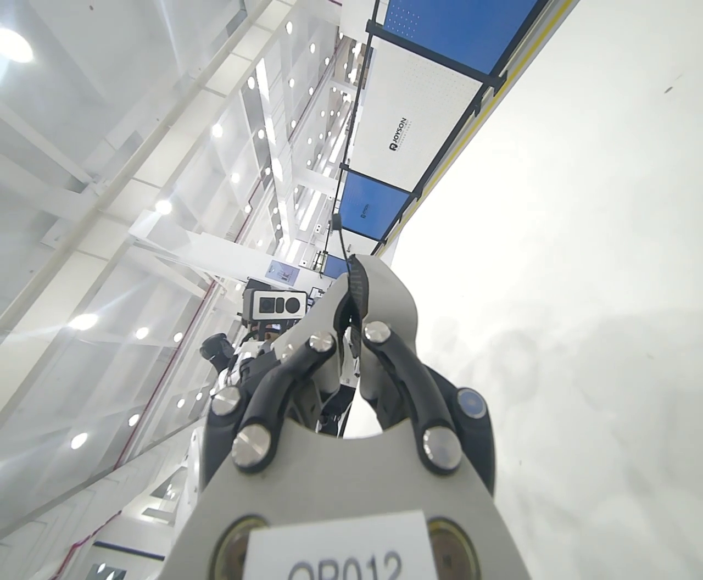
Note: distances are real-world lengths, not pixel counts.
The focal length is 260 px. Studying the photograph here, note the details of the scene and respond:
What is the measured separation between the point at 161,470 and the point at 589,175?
6.980m

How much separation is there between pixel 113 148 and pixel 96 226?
3.587 ft

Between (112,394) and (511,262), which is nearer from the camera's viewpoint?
(511,262)

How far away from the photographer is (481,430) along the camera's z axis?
66mm

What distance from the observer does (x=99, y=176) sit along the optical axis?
3.181m

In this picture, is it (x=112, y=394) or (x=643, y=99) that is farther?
(x=112, y=394)

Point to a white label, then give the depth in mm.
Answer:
(341, 548), 46 mm

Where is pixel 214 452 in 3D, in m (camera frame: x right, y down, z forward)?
(-0.037, 0.046, 0.063)

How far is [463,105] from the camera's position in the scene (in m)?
2.133

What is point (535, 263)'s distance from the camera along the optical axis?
201 millimetres

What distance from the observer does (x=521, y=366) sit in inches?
7.10

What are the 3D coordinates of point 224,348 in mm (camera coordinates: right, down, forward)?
(-899, 489, 1662)

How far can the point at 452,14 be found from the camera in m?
1.659

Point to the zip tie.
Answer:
(341, 238)

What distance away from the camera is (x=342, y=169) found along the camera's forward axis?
3.186 m

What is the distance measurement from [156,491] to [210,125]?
654.9cm

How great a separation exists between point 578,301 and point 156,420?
263.57 inches

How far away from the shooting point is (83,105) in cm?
280.4

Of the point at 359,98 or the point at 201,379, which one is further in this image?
the point at 201,379
